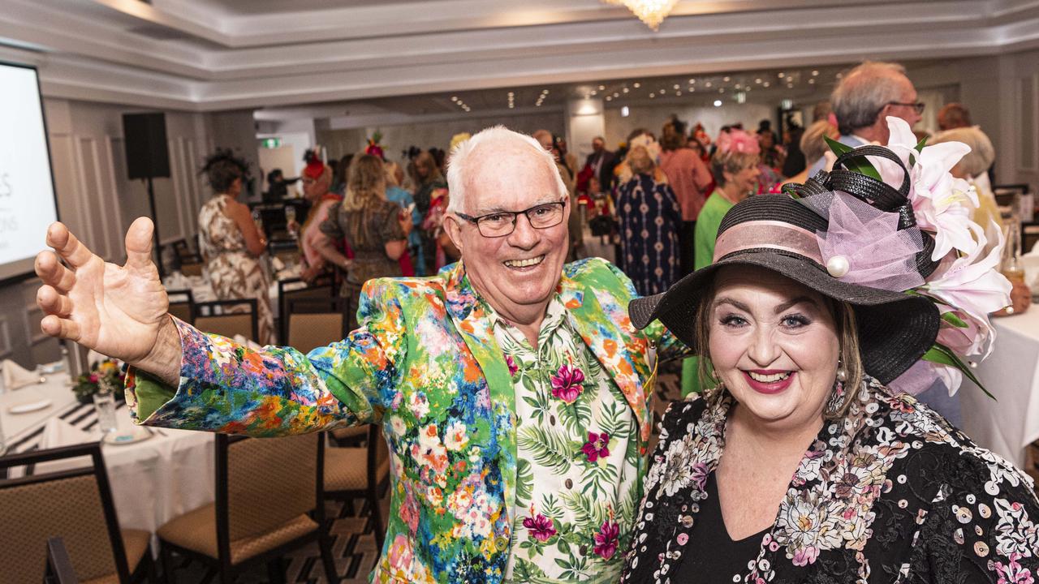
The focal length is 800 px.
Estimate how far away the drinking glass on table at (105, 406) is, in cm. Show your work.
Edge pixels: (101, 382), (110, 433)
Real size ~ 20.3 cm
Size in the image = sqrt((110 - 101)**2 + (433 - 382)**2) = 52 px
Depth = focal length * real size / size in the image = 800 * 20.3 / 52 = 312.3 cm
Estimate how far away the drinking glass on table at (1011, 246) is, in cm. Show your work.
Edge pixels: (1007, 218), (1012, 284)
Real size ~ 27.0 cm
Size in the image = sqrt((1012 - 1007)**2 + (284 - 218)**2) = 66 px
Depth = focal length * real size / size in the image = 800 * 27.0 / 66 = 327.3 cm
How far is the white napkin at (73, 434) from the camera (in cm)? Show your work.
Edge pixels: (38, 442), (99, 434)
Real size ~ 24.1 cm
Size in the image = sqrt((99 - 38)**2 + (442 - 434)**2) = 62 px
Depth = focal length * real size / size in the image = 800 * 24.1 / 62 = 311.0 cm
